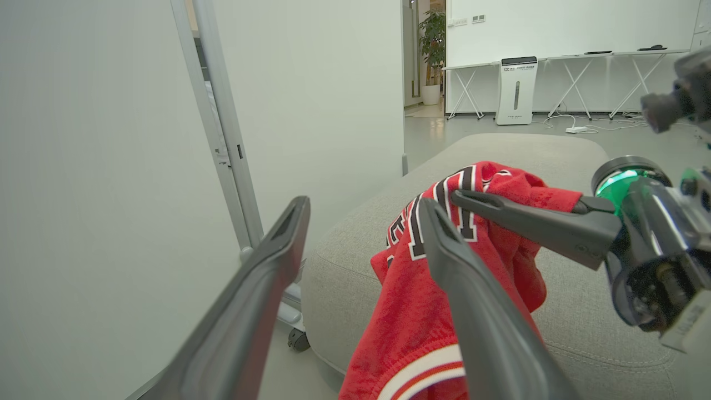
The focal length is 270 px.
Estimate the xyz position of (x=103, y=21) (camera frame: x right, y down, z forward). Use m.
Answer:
(-0.418, -0.283, 0.423)

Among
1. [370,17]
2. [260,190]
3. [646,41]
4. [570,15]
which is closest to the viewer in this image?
[260,190]

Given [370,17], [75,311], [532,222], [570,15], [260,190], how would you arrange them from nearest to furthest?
[532,222]
[75,311]
[260,190]
[370,17]
[570,15]

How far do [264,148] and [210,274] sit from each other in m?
0.339

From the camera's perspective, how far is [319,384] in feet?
1.943

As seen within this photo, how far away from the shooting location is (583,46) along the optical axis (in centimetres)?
276.1

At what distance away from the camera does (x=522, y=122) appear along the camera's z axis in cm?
307.5

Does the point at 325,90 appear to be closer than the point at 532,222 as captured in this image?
No

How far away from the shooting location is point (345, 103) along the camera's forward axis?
0.984 meters

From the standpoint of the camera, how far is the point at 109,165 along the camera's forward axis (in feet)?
1.508

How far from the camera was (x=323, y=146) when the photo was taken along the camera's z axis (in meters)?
0.916

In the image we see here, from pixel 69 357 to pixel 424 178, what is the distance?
2.599 ft

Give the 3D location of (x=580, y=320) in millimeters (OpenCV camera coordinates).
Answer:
(253, 144, 297)

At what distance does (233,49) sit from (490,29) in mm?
3660

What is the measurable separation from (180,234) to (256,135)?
0.965 feet

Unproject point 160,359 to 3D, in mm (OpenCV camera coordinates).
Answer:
(-419, 359, 563)

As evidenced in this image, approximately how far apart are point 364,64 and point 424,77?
364.6cm

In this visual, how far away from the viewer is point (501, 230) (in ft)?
0.542

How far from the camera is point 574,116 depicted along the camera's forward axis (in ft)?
10.151

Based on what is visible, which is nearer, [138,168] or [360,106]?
[138,168]

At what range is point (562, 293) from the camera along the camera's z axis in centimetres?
32.5

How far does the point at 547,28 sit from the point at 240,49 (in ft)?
11.812

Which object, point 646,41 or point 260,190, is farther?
point 646,41
